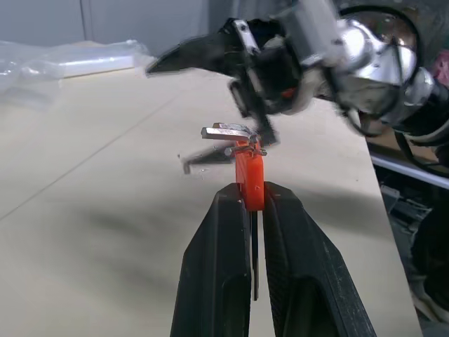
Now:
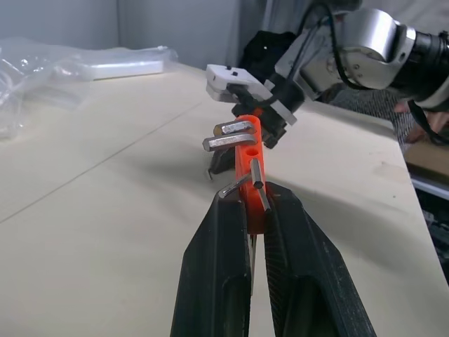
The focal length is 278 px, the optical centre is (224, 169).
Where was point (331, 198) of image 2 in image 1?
[300, 185]
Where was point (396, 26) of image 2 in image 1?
moved
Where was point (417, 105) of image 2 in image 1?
moved
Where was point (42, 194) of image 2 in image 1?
[23, 200]
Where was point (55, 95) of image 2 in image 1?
[23, 97]
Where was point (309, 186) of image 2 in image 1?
[280, 175]
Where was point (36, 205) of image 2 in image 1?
[18, 211]
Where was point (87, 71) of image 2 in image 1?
[55, 70]
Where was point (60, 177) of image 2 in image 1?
[39, 182]
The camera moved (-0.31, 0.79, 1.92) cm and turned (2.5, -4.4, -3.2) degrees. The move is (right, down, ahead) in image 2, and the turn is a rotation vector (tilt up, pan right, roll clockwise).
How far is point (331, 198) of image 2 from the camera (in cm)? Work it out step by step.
Same point in image 1: (300, 185)
Lens distortion: small
Without the rotation = (300, 185) rotated by (-2.5, 4.4, 3.2) degrees = (322, 203)
Shift in x = 322 − 331 = -9 px, too small to triangulate
Estimated depth ≈ 32.9 cm
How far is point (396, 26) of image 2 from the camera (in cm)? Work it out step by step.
Same point in image 1: it moved, so can't triangulate
Estimated depth ≈ 25.9 cm
